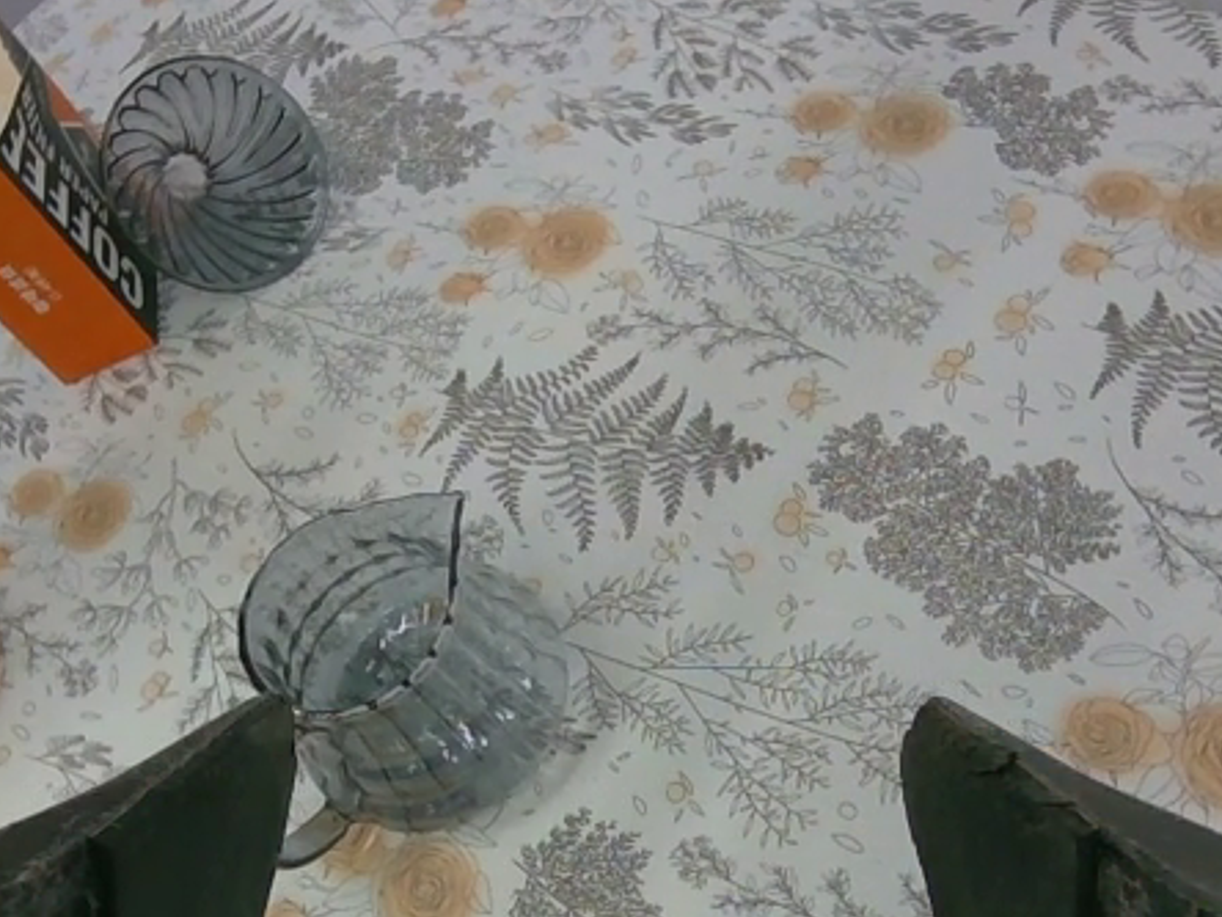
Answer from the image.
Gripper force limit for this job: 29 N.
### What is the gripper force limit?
29 N

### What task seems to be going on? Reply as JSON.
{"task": "setting up or handling coffee-making items"}

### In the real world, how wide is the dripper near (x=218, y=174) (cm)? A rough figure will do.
11

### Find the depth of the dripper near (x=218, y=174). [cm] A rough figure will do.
59

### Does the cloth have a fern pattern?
Yes, grey fern leaves are printed on it.

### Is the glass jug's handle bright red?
No, it's clear greyish glass.

